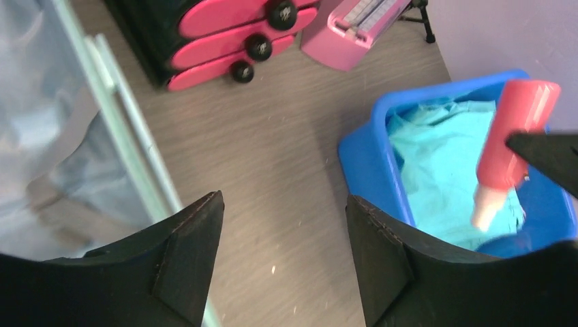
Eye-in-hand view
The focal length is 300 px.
Not the pixel distance, the real one: how far is the spot at pixel 215,113 from the spot at pixel 544,153?
Answer: 13.0 in
Work out which of the spot at pixel 194,246 and the spot at pixel 544,153 is closer to the camera.
Answer: the spot at pixel 194,246
Checking: how far is the spot at pixel 215,113 from my camera right now?
Answer: 14.9 in
In this image, which is closer: the spot at pixel 358,86 or the spot at pixel 249,125?
Answer: the spot at pixel 249,125
Please give distance of the spot at pixel 249,125 from the spot at pixel 133,212.
Answer: 7.2 in
The spot at pixel 133,212 is how far from the camera?
Answer: 10.7 in
Estimate, in the real 3D scene, the distance from the spot at pixel 358,86 to the spot at pixel 320,175.
Answer: 7.0 in
